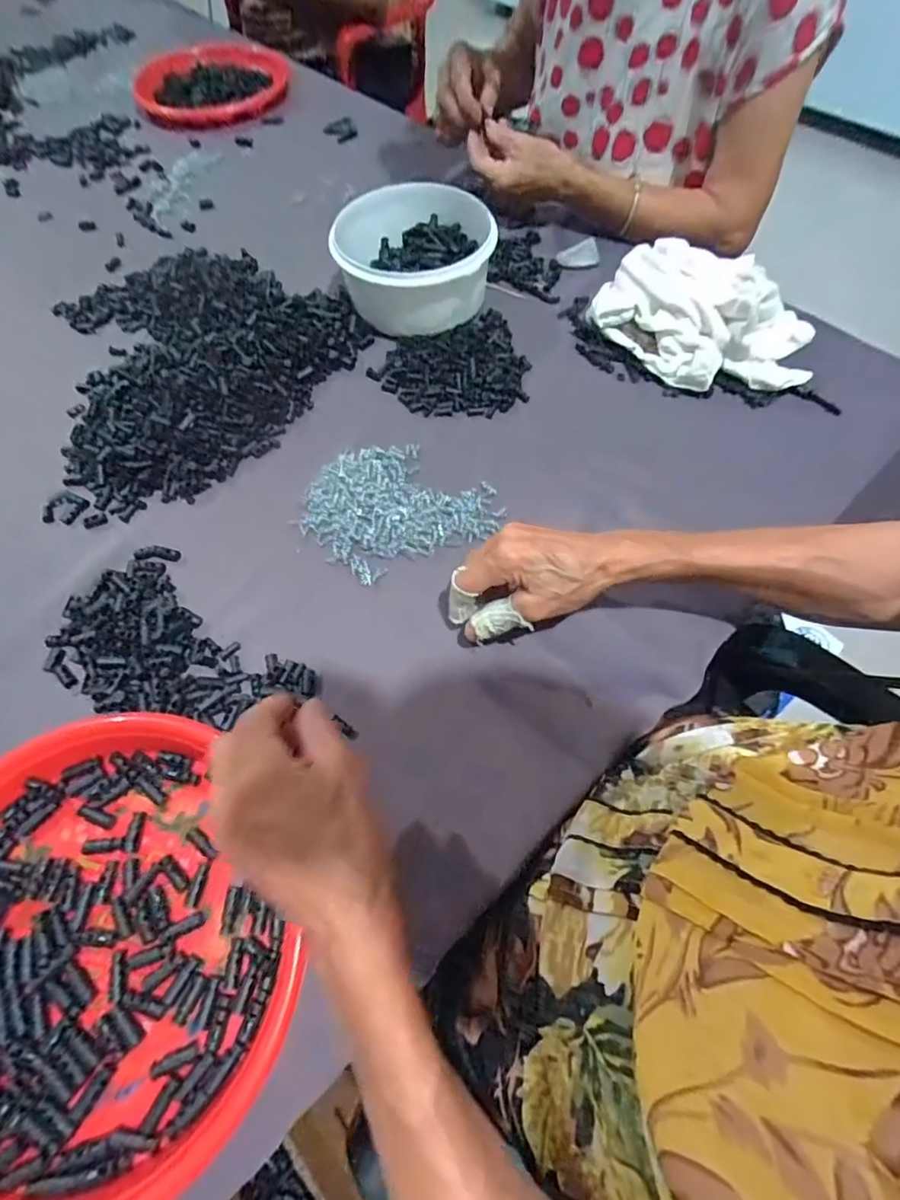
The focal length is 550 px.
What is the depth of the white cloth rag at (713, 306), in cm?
53.3
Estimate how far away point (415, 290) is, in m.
0.535
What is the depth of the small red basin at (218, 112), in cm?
84.1
